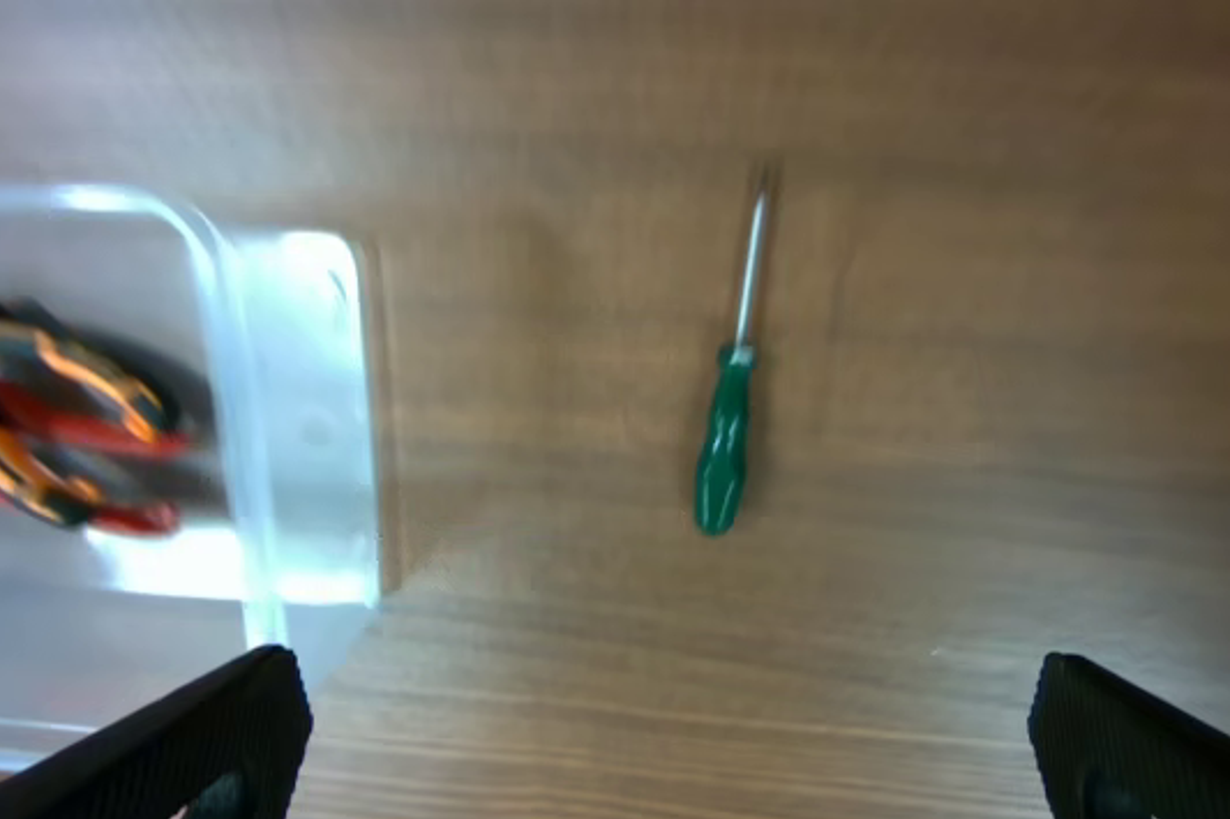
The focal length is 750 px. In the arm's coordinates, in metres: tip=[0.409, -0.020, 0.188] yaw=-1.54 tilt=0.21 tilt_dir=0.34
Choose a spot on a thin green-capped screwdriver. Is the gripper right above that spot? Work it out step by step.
Thin green-capped screwdriver: at (721, 453)
Spot straight below the gripper: (707, 385)
Offset right in the picture ≈ 0.005 m
Offset up in the picture ≈ -0.022 m
Picture right, in the arm's axes = (cos(yaw), sin(yaw)) = (cos(-1.54), sin(-1.54)) = (0.031, -1.000)
Picture up, in the arm's axes = (-sin(yaw), cos(yaw)) = (1.000, 0.031)
Move = offset right * picture right + offset up * picture up = 0.005 * (0.031, -1.000) + (-0.022) * (1.000, 0.031) = (-0.022, -0.006) m
Target = tip + move = (0.409, -0.020) + (-0.022, -0.006) = (0.387, -0.026) m
Length of the move = sqrt((-0.022)^2 + (-0.006)^2) = 0.023 m
Lined up (within 0.02 m)? 0.023 >= 0.02, so no
